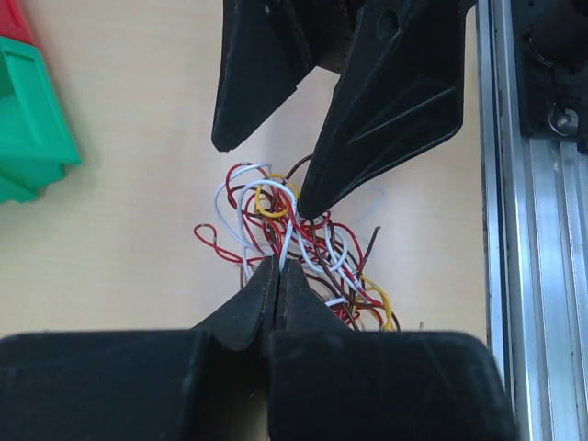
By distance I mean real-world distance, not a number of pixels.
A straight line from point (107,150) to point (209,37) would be 0.149 metres long.
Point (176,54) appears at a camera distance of 0.349 metres.
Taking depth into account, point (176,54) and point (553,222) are 0.386 metres apart.
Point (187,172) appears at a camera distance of 0.318 metres.
